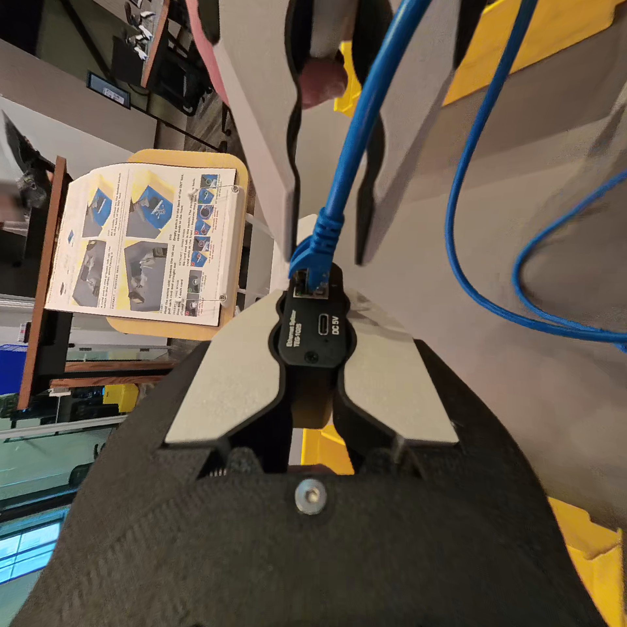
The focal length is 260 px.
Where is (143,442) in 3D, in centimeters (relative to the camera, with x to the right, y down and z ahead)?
(-4.0, 3.0, 6.2)

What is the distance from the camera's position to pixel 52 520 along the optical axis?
4493 millimetres

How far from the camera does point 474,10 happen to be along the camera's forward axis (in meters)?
0.076

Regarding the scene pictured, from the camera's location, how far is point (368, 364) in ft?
0.271

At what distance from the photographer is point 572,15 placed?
0.801ft

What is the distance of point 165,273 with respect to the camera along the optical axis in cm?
47.0

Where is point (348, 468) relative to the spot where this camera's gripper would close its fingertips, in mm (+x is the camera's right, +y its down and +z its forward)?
(52, 239, 245)

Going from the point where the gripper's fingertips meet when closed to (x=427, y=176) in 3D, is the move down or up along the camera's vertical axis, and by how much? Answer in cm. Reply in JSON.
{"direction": "up", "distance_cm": 18.8}

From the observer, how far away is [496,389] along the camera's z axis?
0.295 metres

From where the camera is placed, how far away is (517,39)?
4.54 inches

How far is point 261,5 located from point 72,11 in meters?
8.485

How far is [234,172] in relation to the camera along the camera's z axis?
471 mm

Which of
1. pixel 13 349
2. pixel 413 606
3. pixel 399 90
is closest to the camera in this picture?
pixel 413 606

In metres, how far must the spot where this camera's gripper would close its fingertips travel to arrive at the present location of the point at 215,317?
0.358

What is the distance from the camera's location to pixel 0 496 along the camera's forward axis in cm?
367.7

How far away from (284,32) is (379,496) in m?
0.118

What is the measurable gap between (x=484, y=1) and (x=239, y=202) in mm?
436

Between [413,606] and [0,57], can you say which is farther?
[0,57]

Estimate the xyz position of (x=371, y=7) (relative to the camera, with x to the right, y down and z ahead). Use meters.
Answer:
(0.018, -0.095, 0.081)

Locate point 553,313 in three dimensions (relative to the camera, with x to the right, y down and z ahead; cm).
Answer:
(24.2, 0.0, 26.5)

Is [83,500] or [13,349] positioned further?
[13,349]

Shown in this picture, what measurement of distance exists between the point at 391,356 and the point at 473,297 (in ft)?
0.885

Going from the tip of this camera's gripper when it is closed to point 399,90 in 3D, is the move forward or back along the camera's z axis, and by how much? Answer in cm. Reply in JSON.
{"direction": "back", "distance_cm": 6.3}

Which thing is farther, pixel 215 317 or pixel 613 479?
pixel 215 317

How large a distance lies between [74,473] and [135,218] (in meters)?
5.867

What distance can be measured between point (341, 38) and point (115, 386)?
6261mm

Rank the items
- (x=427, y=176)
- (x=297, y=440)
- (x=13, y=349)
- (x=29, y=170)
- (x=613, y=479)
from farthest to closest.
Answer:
(x=29, y=170), (x=13, y=349), (x=297, y=440), (x=427, y=176), (x=613, y=479)
